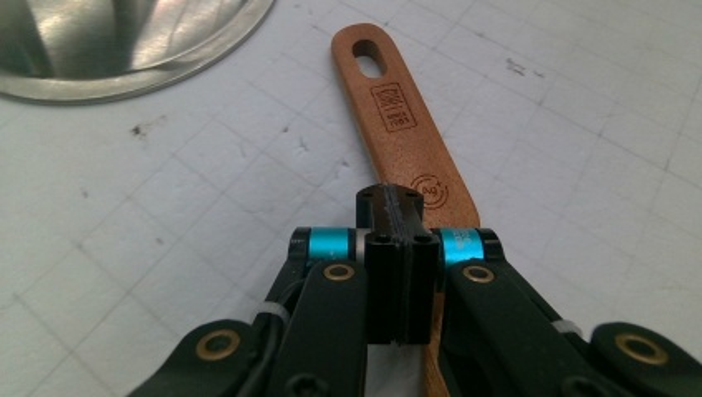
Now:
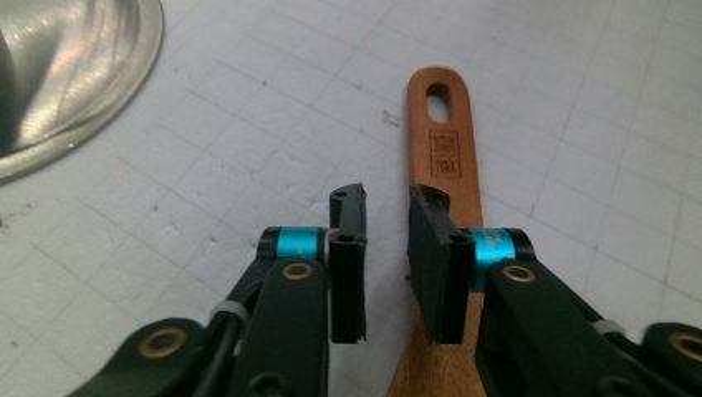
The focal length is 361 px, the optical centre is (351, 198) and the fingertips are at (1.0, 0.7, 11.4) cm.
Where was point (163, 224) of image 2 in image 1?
[294, 145]
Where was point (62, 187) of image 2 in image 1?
[194, 103]
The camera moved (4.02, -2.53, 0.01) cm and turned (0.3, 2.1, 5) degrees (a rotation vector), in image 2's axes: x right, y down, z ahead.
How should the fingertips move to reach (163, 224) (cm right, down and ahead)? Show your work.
Same point in image 1: (294, 145)
Lens distortion: small
With the camera's turn undone = (294, 145) rotated by (-0.3, -2.1, -5) degrees = (276, 152)
Parallax in x = 276 - 163 = 113 px
Pixels from centre = 276 - 351 = -75 px
Depth = (focal length * move right - pixels from centre * move ahead) / parallax = (361 * 4.02 - (-75) * 0.01) / 113 = (1451.22 - (-0.75)) / 113 = 1451.97 / 113 = 12.8 cm
Right of the camera = (x - centre x) * depth / focal length = (163 - 351) * 12.8 / 361 = -6.7 cm
Down from the camera = (y - centre y) * depth / focal length = (224 - 198) * 12.8 / 361 = 0.9 cm
From the fingertips = (right, down, depth) - fingertips = (-6.7, 0.9, 12.8) - (1.0, 0.7, 11.4) = (-7.7, 0.2, 1.4) cm
Would the fingertips close on that exact spot? no
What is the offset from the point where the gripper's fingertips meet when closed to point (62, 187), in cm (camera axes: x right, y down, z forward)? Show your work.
Same point in image 1: (194, 103)
Lens distortion: small
With the camera's turn undone = (194, 103) rotated by (-0.3, -2.1, -5) degrees = (170, 118)
Parallax in x = 170 - 62 = 108 px
Pixels from centre = 170 - 351 = -181 px
Depth = (focal length * move right - pixels from centre * move ahead) / parallax = (361 * 4.02 - (-181) * 0.01) / 108 = (1451.22 - (-1.81)) / 108 = 1453.03 / 108 = 13.5 cm
Right of the camera: about -11.0 cm
Down from the camera: about -0.4 cm
From the fingertips = (right, down, depth) - fingertips = (-11.0, -0.4, 13.5) - (1.0, 0.7, 11.4) = (-12.0, -1.1, 2.1) cm
Would the fingertips close on that exact spot? no
